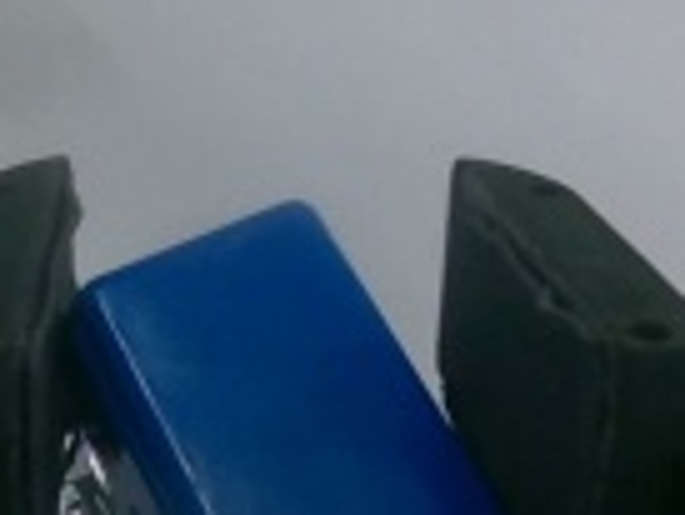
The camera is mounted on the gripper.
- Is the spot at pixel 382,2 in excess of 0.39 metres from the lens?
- no
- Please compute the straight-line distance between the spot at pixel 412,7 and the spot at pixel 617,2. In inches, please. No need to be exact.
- approx 2 inches
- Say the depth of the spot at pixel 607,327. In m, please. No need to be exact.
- It's about 0.08 metres away.
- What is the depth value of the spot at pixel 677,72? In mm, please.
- 230 millimetres or so.
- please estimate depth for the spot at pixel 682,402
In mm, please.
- 75 millimetres.
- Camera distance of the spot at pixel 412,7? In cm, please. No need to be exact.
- The spot at pixel 412,7 sits about 23 centimetres away.
